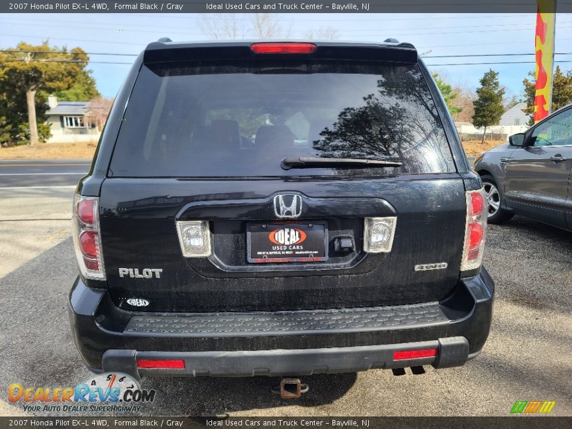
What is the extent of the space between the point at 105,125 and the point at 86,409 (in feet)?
5.38

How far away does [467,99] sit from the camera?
57719mm

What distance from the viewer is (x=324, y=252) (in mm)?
1869

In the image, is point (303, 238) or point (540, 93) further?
point (540, 93)

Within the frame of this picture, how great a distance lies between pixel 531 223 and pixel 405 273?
554 cm

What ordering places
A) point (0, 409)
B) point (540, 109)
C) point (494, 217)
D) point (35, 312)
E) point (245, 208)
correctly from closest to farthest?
point (245, 208), point (0, 409), point (35, 312), point (494, 217), point (540, 109)

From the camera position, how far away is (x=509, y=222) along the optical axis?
641cm

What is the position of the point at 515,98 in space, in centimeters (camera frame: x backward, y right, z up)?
(-5850, 3243, 1645)

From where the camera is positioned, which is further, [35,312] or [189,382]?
[35,312]

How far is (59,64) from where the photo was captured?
3566 centimetres

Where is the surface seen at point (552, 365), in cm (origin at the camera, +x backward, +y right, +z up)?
(-273, 175, -99)

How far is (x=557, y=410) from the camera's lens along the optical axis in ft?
7.58

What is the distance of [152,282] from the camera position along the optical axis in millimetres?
1851

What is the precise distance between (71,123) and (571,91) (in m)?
59.0

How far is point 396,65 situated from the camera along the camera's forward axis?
205 cm

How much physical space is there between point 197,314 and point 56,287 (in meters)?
3.02

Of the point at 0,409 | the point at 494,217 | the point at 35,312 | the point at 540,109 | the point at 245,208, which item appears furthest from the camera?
the point at 540,109

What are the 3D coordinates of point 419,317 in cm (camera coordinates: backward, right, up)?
(-188, 61, -47)

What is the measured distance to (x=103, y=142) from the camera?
193 centimetres

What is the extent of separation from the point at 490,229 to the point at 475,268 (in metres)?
4.46

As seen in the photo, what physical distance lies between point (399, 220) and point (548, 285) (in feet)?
10.0

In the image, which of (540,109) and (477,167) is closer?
(477,167)

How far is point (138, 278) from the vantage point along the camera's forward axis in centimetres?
185
